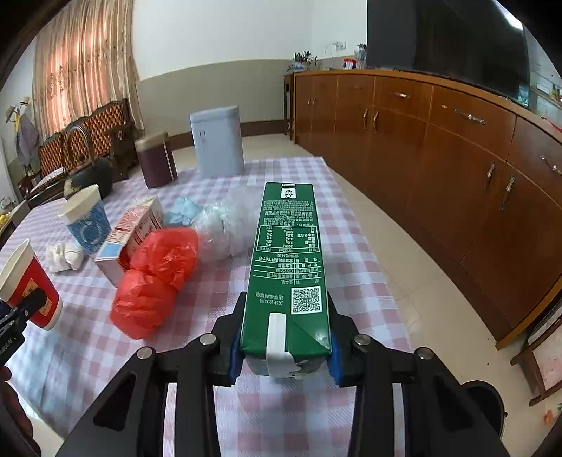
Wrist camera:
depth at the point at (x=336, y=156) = 1426mm
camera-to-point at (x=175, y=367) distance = 63mm
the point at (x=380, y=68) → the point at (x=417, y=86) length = 596mm
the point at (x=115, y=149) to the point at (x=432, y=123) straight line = 2312mm
